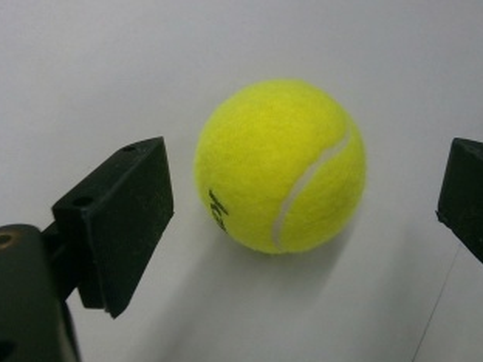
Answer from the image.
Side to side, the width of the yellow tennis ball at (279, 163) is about 0.060 meters.
